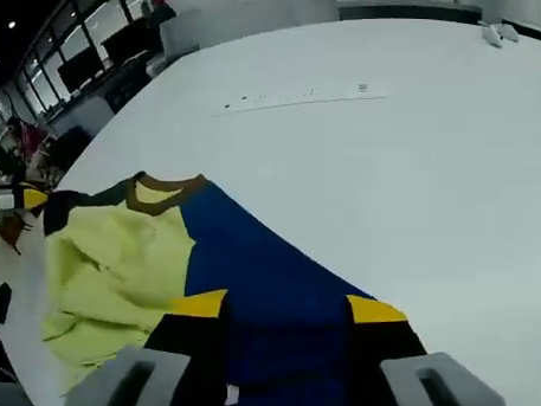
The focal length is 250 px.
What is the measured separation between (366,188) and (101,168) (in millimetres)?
490

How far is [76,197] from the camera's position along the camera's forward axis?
36.7 centimetres

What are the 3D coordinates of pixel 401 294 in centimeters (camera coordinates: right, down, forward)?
(9.4, 6.8, 15.5)

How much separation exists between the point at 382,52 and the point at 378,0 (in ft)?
4.94

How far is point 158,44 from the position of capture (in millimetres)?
1964

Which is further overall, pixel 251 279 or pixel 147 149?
pixel 147 149

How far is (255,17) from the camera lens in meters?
1.98

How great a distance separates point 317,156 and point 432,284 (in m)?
0.18

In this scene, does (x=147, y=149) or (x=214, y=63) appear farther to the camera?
(x=214, y=63)

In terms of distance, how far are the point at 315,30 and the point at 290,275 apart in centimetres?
77.8

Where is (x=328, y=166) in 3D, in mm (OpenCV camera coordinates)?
(61, -38, 255)

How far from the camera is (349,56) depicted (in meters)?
0.44

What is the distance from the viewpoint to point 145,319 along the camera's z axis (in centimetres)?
17.8

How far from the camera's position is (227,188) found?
10.82 inches

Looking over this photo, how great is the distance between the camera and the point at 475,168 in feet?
0.63

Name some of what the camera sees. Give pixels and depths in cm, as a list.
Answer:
- collar (161, 192): 29.9 cm
- blue sleeve (256, 277): 18.1 cm

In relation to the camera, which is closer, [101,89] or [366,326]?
[366,326]

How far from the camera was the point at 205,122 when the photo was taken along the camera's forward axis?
39.8 centimetres
